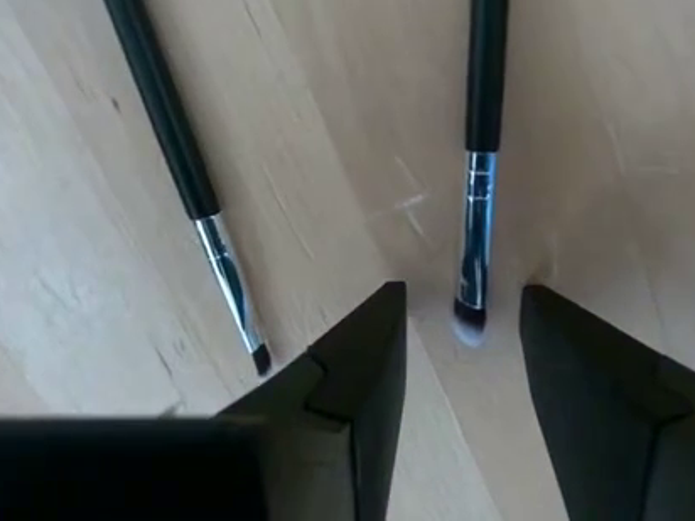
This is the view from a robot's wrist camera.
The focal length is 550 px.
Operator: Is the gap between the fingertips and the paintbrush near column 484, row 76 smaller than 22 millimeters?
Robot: No
